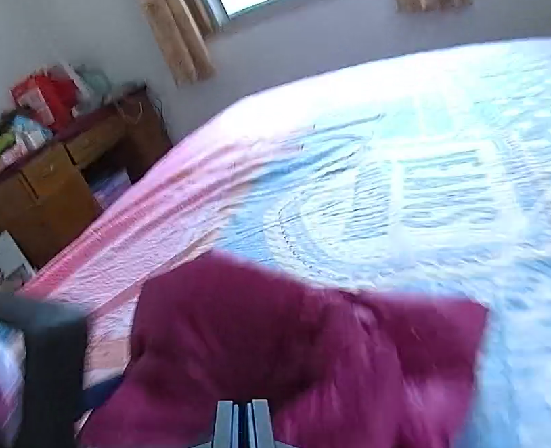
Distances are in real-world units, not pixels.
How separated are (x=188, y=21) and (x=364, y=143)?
5.649 feet

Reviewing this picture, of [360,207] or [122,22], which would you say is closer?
[360,207]

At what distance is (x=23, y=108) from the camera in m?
2.045

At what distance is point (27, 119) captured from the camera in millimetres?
1954

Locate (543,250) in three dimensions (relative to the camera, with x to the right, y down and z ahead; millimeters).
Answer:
(220, 11, 293)

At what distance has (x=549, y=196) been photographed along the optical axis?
1.134 ft

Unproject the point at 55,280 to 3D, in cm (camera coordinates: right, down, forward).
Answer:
(-35.5, 8.1, 61.2)

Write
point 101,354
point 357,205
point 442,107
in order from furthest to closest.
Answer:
1. point 442,107
2. point 357,205
3. point 101,354

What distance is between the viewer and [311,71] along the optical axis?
6.687 ft

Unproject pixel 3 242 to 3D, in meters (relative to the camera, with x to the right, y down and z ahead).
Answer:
(-1.297, 0.038, 1.719)

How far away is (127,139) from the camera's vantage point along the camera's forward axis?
7.200 ft

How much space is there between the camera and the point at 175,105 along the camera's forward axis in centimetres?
236.7

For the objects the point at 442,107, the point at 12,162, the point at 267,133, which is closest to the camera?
the point at 442,107

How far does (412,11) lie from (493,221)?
168.0 centimetres

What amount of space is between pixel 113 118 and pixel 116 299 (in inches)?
73.25

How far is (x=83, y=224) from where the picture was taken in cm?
180.2

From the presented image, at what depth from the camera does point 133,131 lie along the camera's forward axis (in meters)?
2.201

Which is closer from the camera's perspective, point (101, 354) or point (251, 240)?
point (101, 354)

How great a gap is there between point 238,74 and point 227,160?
1511 mm

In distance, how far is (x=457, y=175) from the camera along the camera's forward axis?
446 millimetres

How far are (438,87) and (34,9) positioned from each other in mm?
2651

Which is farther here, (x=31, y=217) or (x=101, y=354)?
(x=31, y=217)

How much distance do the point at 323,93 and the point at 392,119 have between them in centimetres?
40.1
